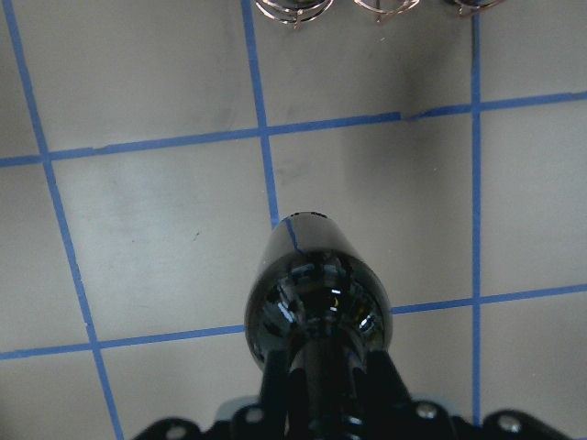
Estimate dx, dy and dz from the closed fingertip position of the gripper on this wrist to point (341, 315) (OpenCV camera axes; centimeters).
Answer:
(0.7, -1.8, 2.0)

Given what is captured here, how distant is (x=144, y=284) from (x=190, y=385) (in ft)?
0.50

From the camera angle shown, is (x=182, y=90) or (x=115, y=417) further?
(x=115, y=417)

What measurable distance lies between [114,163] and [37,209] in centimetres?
10.7

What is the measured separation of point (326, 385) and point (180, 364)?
466mm

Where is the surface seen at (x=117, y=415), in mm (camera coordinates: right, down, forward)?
(-242, 265, 563)

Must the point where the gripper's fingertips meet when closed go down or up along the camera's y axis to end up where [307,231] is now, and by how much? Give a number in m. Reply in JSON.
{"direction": "up", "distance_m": 0.051}

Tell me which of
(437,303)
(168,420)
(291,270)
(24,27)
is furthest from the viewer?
(437,303)

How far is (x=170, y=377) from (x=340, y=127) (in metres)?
0.38

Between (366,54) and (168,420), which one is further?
(366,54)

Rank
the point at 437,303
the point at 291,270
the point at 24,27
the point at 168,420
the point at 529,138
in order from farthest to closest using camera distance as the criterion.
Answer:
the point at 437,303
the point at 529,138
the point at 24,27
the point at 291,270
the point at 168,420

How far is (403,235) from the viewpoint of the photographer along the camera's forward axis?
0.51 metres

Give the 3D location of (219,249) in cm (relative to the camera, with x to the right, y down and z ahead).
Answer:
(-9.5, 3.9, 50.7)

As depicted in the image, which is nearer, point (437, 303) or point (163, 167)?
point (163, 167)

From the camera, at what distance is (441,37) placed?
45.2 centimetres

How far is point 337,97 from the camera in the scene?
0.47 meters

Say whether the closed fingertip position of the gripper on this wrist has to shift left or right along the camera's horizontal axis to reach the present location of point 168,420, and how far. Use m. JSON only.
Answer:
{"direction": "left", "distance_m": 0.043}

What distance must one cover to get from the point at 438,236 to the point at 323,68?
23.9 cm

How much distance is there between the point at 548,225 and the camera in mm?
513

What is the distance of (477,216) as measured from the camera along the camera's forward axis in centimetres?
50.7

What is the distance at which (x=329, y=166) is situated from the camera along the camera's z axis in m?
0.48

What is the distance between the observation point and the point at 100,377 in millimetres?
547

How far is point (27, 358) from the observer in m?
0.54

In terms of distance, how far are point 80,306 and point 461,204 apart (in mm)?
478

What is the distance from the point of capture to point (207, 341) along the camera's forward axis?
0.54m

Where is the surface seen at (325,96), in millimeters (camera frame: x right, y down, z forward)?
(29, -132, 464)

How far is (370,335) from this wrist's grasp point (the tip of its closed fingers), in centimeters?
3.6
